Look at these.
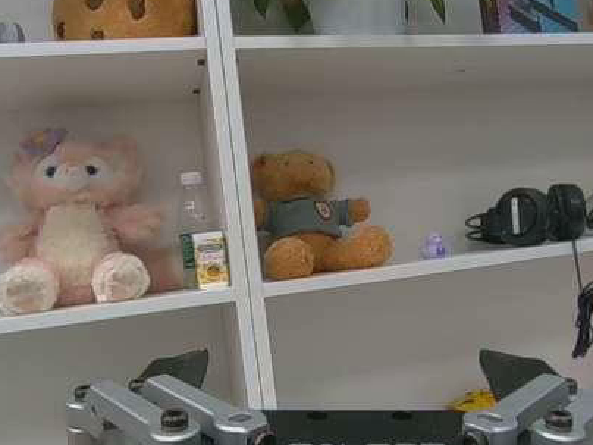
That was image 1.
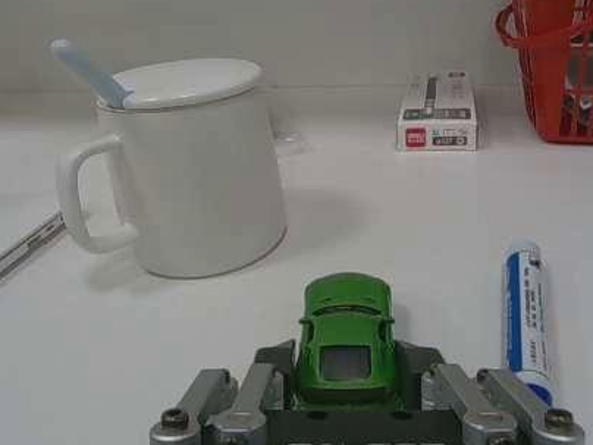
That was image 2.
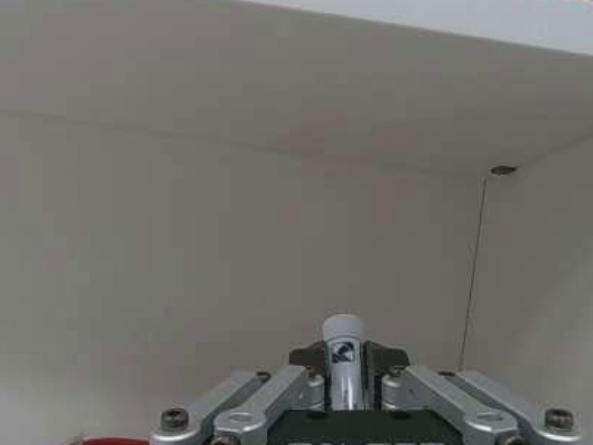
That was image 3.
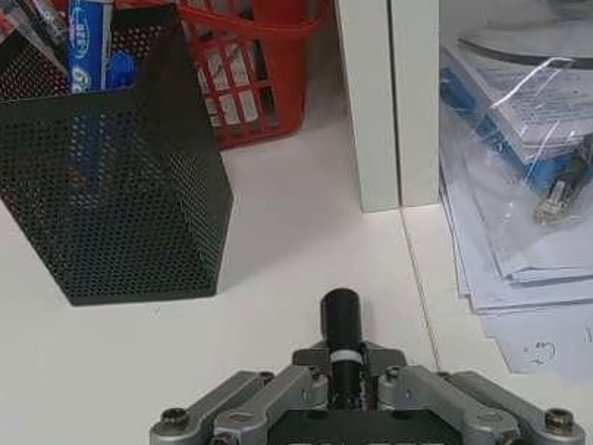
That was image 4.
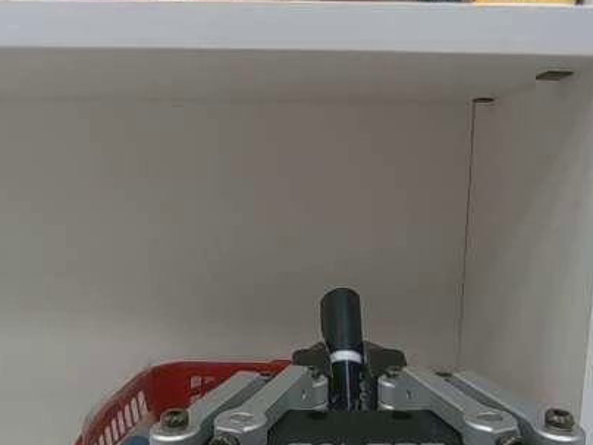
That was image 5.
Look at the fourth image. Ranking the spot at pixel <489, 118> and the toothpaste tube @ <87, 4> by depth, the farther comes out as the spot at pixel <489, 118>.
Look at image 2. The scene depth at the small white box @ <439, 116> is 42.0 cm.
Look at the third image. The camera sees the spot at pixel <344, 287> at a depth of 40.1 cm.
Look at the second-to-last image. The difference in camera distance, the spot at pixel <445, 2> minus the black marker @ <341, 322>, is 17.2 cm.
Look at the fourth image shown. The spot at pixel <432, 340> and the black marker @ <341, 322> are 4.3 cm apart.
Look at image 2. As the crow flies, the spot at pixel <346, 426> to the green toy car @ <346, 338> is 6.0 cm.
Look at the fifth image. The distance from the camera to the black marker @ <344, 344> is 19.8 cm.
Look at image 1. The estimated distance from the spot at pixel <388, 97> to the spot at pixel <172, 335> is 58.8 cm.
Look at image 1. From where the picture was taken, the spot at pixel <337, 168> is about 106.2 cm away.
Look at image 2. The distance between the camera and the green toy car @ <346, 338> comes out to 18.6 cm.
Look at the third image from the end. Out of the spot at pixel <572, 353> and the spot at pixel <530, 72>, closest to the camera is the spot at pixel <530, 72>.
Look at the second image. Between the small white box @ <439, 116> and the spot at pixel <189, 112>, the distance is 22.2 cm.
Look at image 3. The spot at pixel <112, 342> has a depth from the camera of 39.7 cm.
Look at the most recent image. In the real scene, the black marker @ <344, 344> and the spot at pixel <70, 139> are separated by 34.5 cm, point to point.
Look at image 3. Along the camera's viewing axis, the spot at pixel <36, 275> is 40.1 cm out.
